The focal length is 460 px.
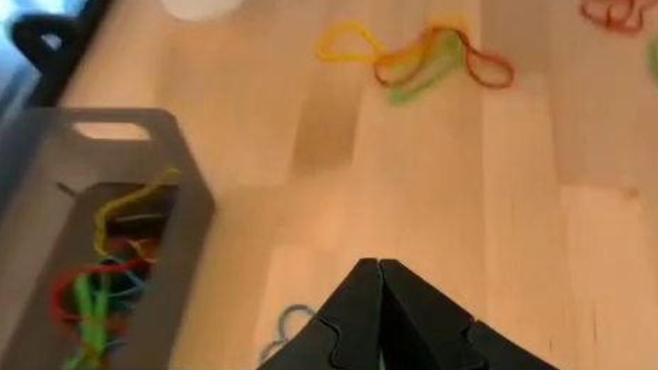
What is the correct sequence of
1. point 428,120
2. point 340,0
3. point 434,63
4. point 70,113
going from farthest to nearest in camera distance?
point 340,0
point 434,63
point 428,120
point 70,113

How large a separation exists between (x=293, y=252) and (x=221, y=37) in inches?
9.58

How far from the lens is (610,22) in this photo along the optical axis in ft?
1.237

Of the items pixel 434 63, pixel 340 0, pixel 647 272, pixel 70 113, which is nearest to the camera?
pixel 647 272

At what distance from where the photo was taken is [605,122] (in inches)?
12.97

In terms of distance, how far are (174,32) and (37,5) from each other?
2262 millimetres

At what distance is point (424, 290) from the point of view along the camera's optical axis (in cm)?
8.6

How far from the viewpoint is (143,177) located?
0.353m

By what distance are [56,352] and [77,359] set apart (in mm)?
23

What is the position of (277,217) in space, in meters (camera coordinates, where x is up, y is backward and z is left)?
(-0.024, -0.332, 0.037)

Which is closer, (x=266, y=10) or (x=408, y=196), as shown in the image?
(x=408, y=196)

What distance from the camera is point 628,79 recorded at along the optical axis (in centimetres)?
34.6

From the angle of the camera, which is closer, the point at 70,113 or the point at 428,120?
the point at 70,113

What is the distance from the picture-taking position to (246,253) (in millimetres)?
321

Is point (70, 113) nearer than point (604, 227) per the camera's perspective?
No

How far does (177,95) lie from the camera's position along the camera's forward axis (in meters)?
0.417

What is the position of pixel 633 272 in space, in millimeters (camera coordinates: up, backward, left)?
(-52, -273, -180)

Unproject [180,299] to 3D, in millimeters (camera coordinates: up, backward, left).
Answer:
(-74, -294, 96)

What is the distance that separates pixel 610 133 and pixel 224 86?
12.05 inches

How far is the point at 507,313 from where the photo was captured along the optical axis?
0.892 ft

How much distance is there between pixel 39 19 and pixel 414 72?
370mm

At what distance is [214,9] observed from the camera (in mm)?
461

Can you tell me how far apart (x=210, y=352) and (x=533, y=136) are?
26.6 cm
